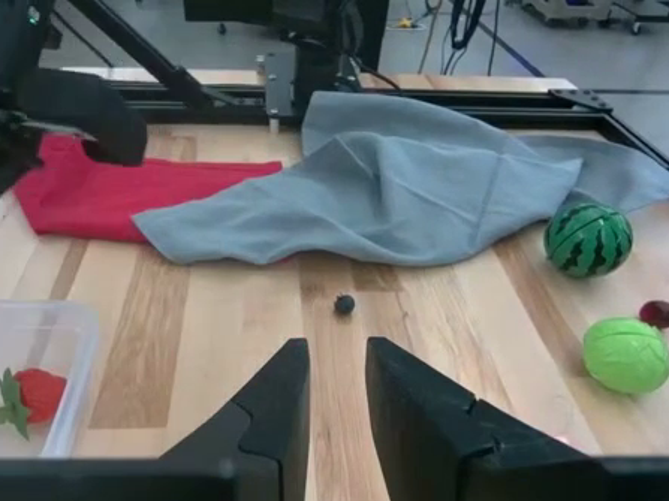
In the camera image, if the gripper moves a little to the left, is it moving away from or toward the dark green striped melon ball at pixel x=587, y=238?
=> Away from
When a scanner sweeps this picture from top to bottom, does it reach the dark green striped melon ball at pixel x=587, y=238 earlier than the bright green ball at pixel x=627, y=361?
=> Yes
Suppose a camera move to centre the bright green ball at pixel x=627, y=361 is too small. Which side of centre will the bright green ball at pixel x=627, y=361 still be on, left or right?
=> Right
